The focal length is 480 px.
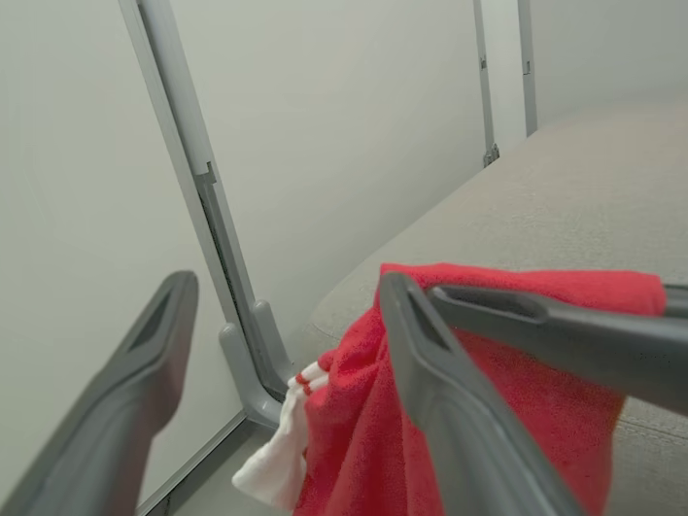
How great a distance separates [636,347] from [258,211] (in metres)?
0.74

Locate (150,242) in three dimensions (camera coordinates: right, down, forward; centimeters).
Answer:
(-27.7, -2.3, 65.7)

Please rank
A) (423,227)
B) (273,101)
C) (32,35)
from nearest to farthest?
(32,35) → (423,227) → (273,101)

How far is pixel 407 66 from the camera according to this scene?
112.5 cm

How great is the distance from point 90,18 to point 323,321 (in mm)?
471

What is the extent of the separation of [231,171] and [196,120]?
0.10m

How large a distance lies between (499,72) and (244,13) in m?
0.82

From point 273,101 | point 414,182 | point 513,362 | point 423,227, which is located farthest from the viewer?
point 414,182

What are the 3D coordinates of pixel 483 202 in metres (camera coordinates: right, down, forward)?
(0.197, -0.080, 0.694)

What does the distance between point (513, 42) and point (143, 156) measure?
1.03 metres

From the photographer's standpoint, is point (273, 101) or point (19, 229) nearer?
point (19, 229)

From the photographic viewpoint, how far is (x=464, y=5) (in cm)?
131.2

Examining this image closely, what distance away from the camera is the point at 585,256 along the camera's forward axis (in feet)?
1.62

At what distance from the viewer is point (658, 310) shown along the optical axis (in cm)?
12.2

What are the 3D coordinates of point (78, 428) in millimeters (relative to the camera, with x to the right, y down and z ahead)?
(-39, 25, 66)

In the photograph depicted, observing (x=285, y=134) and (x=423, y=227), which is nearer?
(x=423, y=227)

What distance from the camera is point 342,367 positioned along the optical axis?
0.15m

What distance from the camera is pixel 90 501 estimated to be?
5.8 cm

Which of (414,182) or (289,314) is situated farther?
(414,182)

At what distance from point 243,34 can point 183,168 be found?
0.800 ft

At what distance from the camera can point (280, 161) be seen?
33.01 inches

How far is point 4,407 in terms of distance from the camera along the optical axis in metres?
0.52

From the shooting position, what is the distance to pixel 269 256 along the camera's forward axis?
0.85 metres
